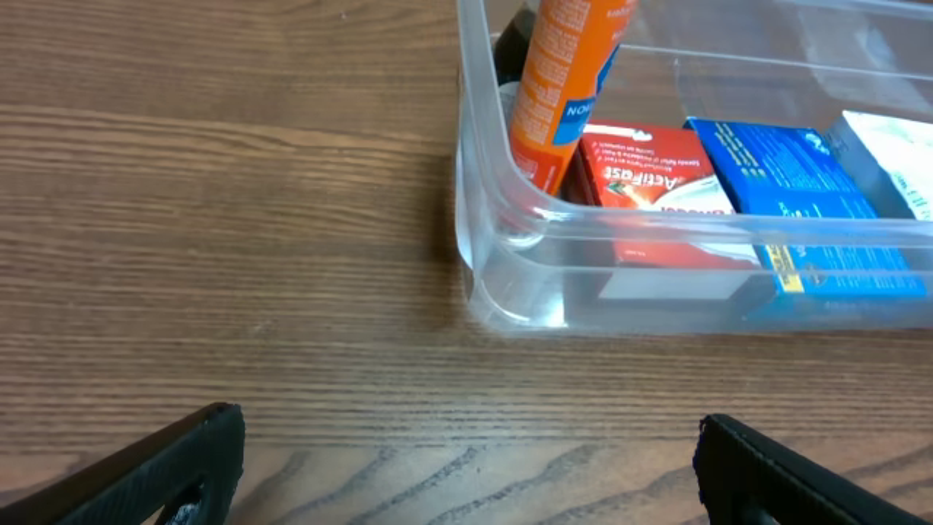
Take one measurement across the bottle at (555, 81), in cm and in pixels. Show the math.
True size ~ 2.7 cm
Edge pixels: (524, 69), (595, 98)
Size in pixels = sqrt((595 - 524)**2 + (98 - 69)**2) = 77 px
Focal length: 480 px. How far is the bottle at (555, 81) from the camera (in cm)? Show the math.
Depth = focal length * true size / size in pixels = 480 * 2.7 / 77 = 16.8 cm
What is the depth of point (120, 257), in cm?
19.7
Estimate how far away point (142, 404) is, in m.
0.170
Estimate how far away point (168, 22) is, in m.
0.276
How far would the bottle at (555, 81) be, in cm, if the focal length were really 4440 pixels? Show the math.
Depth = focal length * true size / size in pixels = 4440 * 2.7 / 77 = 155.7 cm
